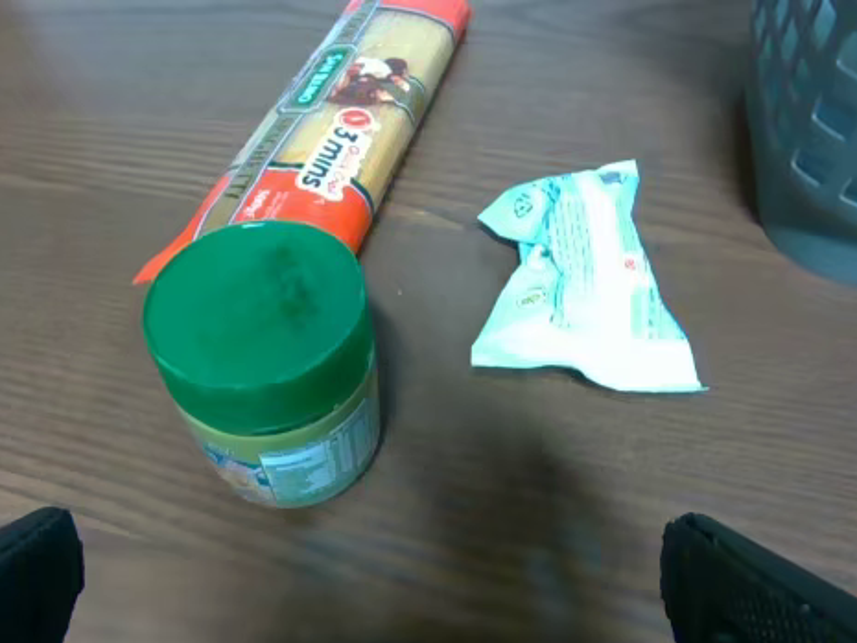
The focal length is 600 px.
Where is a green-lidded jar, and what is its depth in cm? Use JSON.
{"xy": [257, 306], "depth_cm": 17.1}
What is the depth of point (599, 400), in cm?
23.9
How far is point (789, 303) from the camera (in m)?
0.265
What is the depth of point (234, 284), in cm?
17.7
